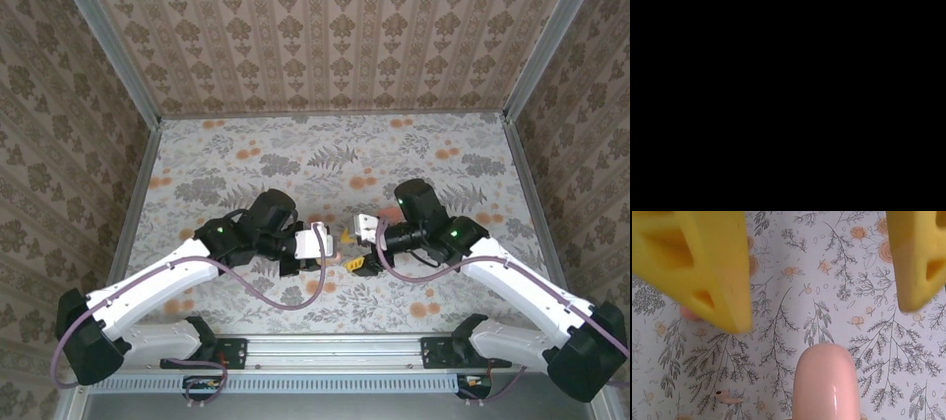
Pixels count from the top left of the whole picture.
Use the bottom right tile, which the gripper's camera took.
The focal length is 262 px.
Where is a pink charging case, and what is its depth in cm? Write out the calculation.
Position in the image: (826, 407)
Opposite edges: (792, 418), (860, 418)
Size in pixels = 860 - 792 = 68 px
Real size ≈ 1.9 cm
Depth = focal length · real size / size in pixels = 262 · 1.9 / 68 = 7.3 cm
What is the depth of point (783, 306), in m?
0.333
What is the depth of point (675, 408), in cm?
31.1
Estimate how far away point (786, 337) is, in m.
0.318
